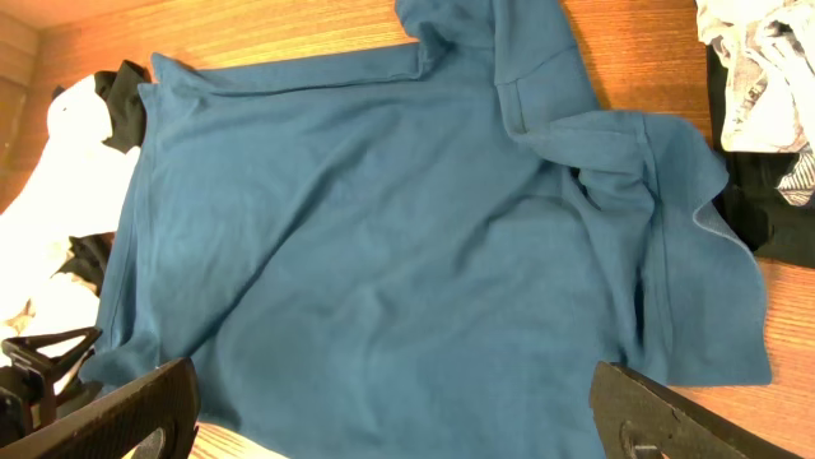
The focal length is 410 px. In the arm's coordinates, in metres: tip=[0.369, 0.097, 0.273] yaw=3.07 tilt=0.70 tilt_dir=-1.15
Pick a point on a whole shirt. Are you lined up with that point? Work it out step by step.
Whole shirt: pixel (417, 235)
Spot straight below the gripper: (526, 325)
Error right in the picture ≈ -0.100 m
Error up in the picture ≈ 0.084 m
Picture right, in the arm's axes = (cos(yaw), sin(yaw)) = (cos(3.07), sin(3.07)) = (-0.997, 0.072)
Picture up, in the arm's axes = (-sin(yaw), cos(yaw)) = (-0.072, -0.997)
Move = error right × picture right + error up × picture up = -0.100 × (-0.997, 0.072) + 0.084 × (-0.072, -0.997) = (0.094, -0.091) m
Goal = tip + move = (0.369, 0.097) + (0.094, -0.091) = (0.463, 0.006) m
Length of the move = √(0.094² + (-0.091)²) = 0.131 m
Lined up (within 0.02 m)? 0.131 ≥ 0.02, so no
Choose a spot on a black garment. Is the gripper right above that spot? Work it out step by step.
Black garment: pixel (773, 225)
Spot straight below the gripper: (526, 325)
Error right in the picture ≈ 0.163 m
Error up in the picture ≈ 0.069 m
Picture right, in the arm's axes = (cos(yaw), sin(yaw)) = (cos(3.07), sin(3.07)) = (-0.997, 0.072)
Picture up, in the arm's axes = (-sin(yaw), cos(yaw)) = (-0.072, -0.997)
Move = error right × picture right + error up × picture up = 0.163 × (-0.997, 0.072) + 0.069 × (-0.072, -0.997) = (-0.167, -0.057) m
Goal = tip + move = (0.369, 0.097) + (-0.167, -0.057) = (0.202, 0.040) m
Length of the move = √((-0.167)² + (-0.057)²) = 0.176 m
Lined up (within 0.02 m)? 0.176 ≥ 0.02, so no
